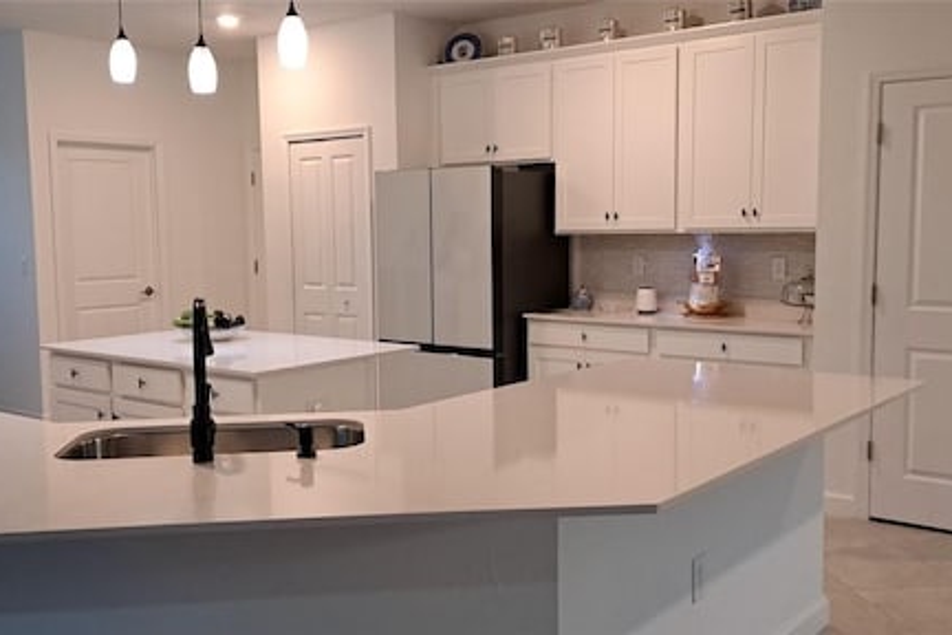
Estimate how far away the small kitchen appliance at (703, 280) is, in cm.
507.0
